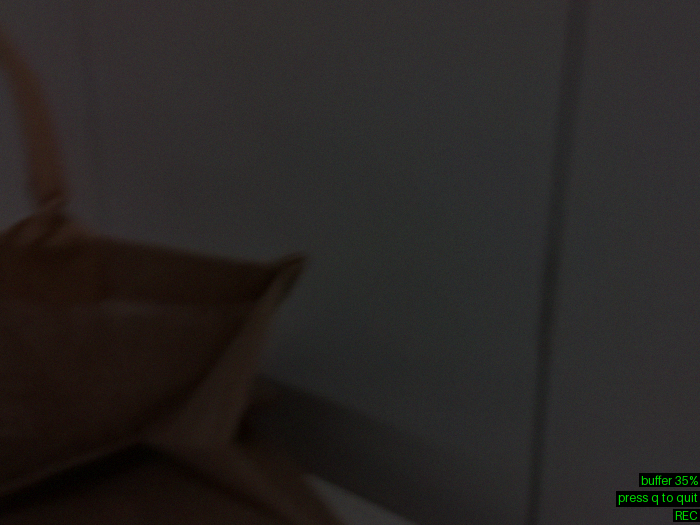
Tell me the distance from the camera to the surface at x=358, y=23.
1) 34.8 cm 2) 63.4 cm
1)
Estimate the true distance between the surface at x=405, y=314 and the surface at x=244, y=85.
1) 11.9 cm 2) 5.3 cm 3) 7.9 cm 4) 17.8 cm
4)
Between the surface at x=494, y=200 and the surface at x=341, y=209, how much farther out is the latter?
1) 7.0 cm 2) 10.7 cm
1)
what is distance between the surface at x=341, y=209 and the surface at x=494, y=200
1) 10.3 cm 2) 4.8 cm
1)
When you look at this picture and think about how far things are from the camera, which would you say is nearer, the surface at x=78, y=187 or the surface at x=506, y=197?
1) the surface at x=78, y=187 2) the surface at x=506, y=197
2)
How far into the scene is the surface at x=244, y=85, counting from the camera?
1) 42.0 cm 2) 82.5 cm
1)
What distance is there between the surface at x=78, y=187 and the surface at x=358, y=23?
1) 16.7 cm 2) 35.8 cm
2)
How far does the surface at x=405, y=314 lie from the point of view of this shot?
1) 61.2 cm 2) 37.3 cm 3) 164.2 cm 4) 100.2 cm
2)
